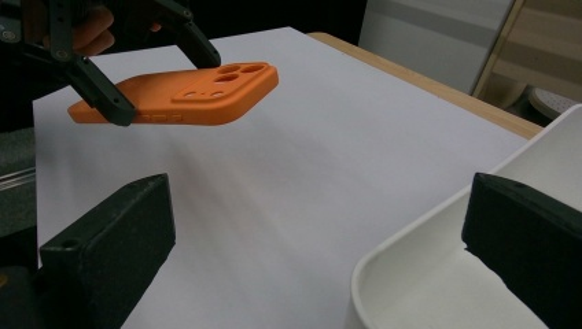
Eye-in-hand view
I want to know how far the case at [206, 96] is from the spot at pixel [217, 152]. Measure in cm. Number only. 16.1
Taking 40 cm as the threshold, is the case at [206, 96] beyond it from the camera? Return a boolean. false
Which is closer: the spot at pixel [522, 143], the spot at pixel [229, 103]? spot at pixel [229, 103]
Estimate how far from the lens the spot at pixel [324, 246] is. Measure in cm. Number only. 23.7
i need the depth for the spot at pixel [69, 124]
Measure in cm. Number only. 35.8
What distance separates the spot at pixel [324, 246] from the spot at pixel [229, 103] in cm? Number only. 13.7
